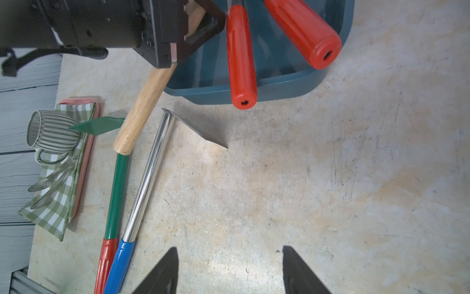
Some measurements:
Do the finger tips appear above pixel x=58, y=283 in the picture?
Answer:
Yep.
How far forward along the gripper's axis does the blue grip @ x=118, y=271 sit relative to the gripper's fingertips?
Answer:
0.117 m.
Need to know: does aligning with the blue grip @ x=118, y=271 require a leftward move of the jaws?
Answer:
Yep.
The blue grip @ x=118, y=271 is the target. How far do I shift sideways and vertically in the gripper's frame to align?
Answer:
Left by 0.209 m and down by 0.222 m.
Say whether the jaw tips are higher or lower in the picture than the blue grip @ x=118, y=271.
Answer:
Higher.
